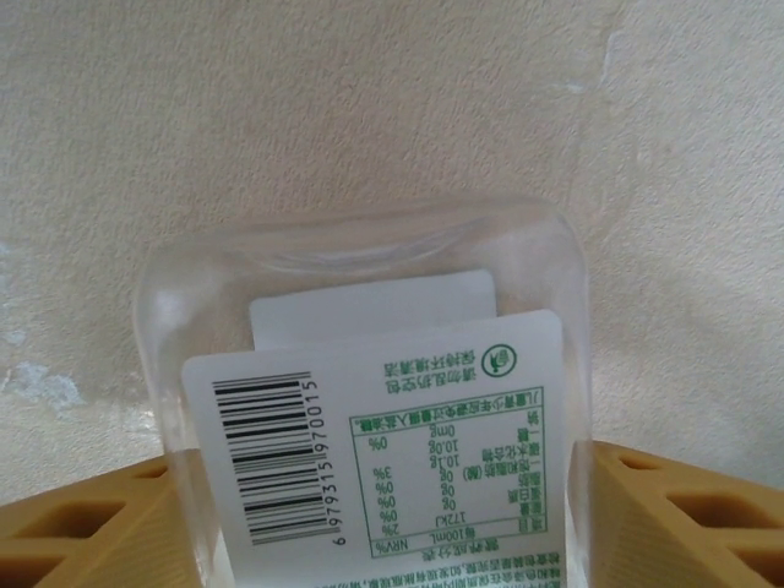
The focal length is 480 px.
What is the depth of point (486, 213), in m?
0.100
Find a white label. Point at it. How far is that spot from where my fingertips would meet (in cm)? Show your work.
Where the fingertips would meet: at (391, 465), depth ≈ 9.4 cm
White label: at (390, 459), depth ≈ 7.1 cm
Ahead = object depth − fingertip depth = 7.1 − 9.4 = -2.3 cm
Right of the fingertips ≈ 0.0 cm
Down from the fingertips ≈ -0.9 cm
Total distance = √(ahead² + right² + down²) = √((-2.3)² + 0.0² + (-0.9)²) = 2.5 cm
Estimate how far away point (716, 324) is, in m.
0.113
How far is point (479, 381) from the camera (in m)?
0.069
